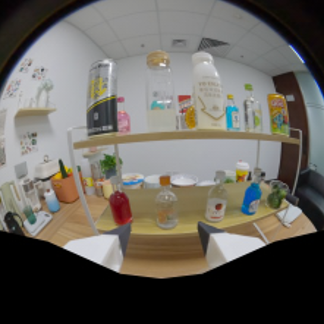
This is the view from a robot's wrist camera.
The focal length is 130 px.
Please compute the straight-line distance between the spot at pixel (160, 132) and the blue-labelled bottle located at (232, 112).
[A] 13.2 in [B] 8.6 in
B
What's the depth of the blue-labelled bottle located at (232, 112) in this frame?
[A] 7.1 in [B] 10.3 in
B
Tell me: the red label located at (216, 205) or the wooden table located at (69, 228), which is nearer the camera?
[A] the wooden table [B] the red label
B
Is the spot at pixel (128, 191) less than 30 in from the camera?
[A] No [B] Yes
B
